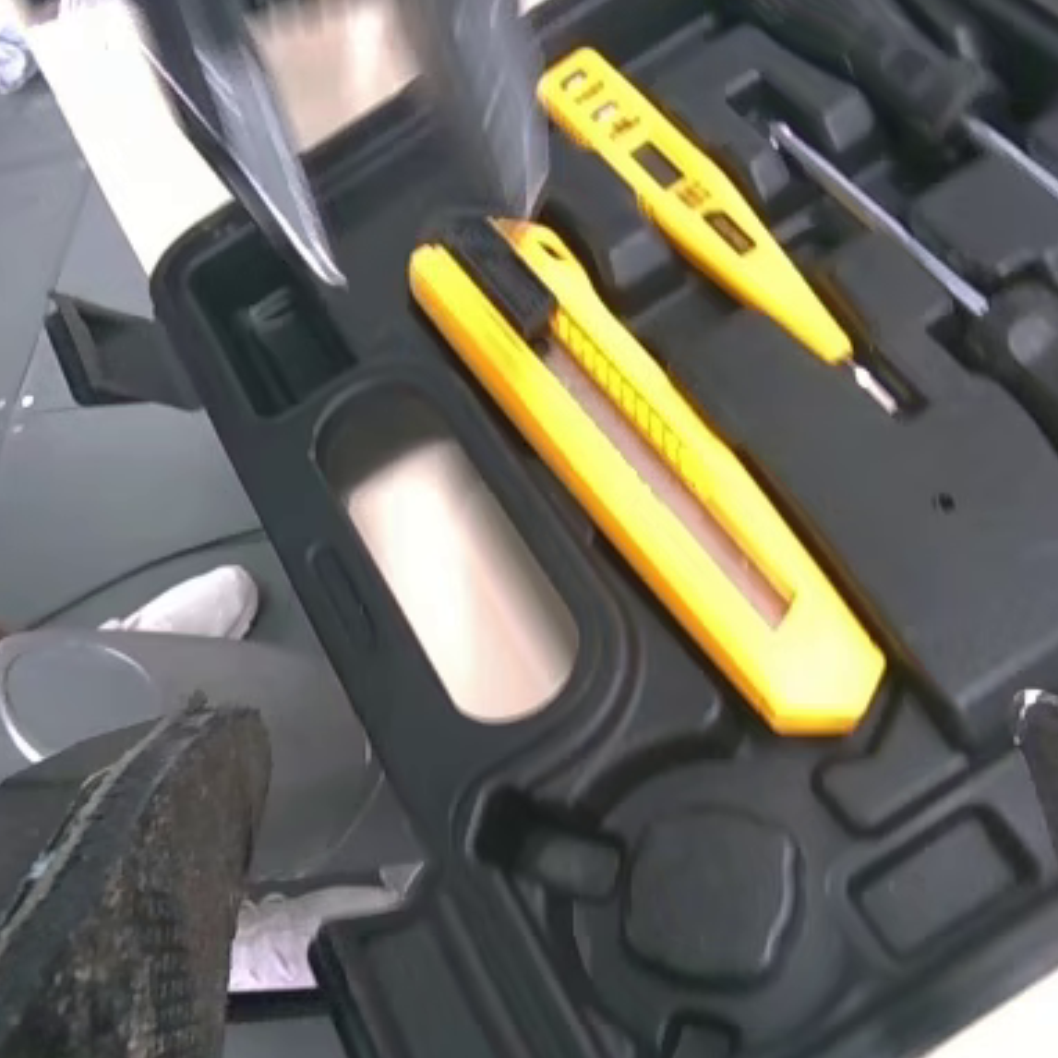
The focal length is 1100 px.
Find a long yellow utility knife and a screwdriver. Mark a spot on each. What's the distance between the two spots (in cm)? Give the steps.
Long yellow utility knife: pixel (499, 286), depth: about 22.3 cm
Screwdriver: pixel (826, 9), depth: about 23.6 cm
Offset across the image: about 9.6 cm
Depth offset = 23.6 - 22.3 = 1.3 cm
Straight-line distance = sqrt(offset across the image^2 + depth offset^2) = sqrt(9.6^2 + 1.3^2) = 9.7 cm
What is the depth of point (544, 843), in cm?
18.2
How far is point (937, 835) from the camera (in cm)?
17.2
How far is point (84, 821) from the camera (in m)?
0.07
